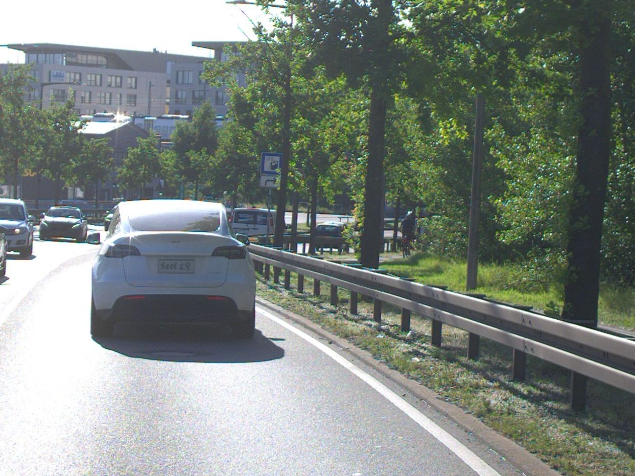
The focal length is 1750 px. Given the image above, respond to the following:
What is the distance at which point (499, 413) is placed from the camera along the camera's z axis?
12511mm

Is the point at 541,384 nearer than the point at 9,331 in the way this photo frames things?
Yes

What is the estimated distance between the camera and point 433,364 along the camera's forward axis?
16.3 m

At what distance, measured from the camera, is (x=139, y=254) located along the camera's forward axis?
62.7 feet

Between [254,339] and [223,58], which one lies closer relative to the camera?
[254,339]

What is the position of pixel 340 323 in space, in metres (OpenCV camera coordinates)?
(0.29, 1.07, 22.18)

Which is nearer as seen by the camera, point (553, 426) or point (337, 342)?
point (553, 426)

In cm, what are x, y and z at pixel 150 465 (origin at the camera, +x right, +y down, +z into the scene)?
(-98, 133, 1033)

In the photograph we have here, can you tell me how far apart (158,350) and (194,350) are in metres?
0.40

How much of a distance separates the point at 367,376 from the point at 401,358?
1.12 metres

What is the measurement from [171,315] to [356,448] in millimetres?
8074

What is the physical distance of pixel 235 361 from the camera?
1731 cm

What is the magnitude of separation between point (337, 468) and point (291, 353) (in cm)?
809

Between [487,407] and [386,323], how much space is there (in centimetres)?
928

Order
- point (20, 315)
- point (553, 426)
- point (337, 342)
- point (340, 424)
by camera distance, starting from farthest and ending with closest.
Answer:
point (20, 315), point (337, 342), point (340, 424), point (553, 426)

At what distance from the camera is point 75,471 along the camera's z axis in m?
10.0

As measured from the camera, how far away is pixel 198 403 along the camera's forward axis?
532 inches

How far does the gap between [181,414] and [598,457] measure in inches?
139

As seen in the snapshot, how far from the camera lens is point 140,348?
1856cm

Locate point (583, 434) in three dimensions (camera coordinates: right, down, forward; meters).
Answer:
(1.73, 1.27, 11.47)

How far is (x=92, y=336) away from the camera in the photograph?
20099 mm

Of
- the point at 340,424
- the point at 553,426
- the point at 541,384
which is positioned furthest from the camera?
the point at 541,384

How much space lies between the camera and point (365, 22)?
2598cm
